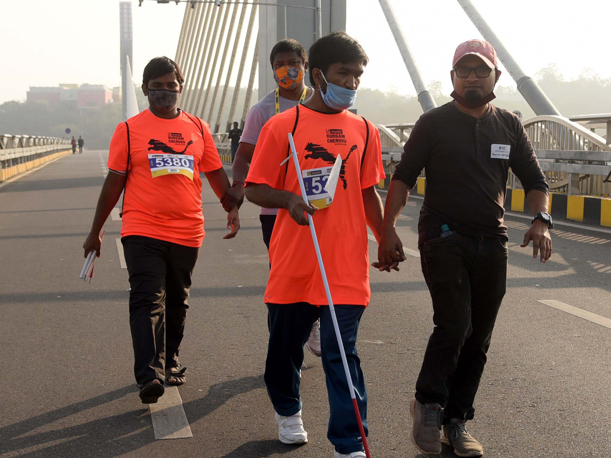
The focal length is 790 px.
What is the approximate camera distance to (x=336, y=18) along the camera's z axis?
1045 inches

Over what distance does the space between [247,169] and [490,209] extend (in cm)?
165

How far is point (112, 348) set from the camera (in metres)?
5.16

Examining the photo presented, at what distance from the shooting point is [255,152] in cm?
326

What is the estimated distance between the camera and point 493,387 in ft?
13.9

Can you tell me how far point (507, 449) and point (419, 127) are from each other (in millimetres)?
1427

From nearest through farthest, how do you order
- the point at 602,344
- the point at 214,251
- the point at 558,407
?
1. the point at 558,407
2. the point at 602,344
3. the point at 214,251

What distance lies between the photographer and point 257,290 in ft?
23.3

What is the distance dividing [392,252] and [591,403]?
1.51 m

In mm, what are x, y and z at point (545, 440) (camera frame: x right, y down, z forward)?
(1054, 931, 3471)

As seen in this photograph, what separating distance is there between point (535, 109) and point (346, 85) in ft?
52.0

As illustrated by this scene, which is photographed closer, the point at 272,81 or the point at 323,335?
the point at 323,335

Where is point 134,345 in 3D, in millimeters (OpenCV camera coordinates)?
(-835, 567, 3854)

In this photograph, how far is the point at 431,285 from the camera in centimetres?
335

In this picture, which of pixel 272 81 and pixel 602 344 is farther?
pixel 272 81

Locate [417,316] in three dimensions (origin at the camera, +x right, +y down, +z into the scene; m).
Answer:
(0.85, 0.66, 5.98)

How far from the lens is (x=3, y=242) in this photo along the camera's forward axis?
1082 centimetres

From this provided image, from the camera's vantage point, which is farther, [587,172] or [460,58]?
[587,172]

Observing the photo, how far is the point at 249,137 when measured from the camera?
450 centimetres

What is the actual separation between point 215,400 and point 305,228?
1.37 m

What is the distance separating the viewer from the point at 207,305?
21.4ft

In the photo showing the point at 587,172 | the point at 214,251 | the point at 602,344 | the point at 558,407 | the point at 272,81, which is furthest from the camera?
the point at 272,81

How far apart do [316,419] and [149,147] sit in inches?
63.1
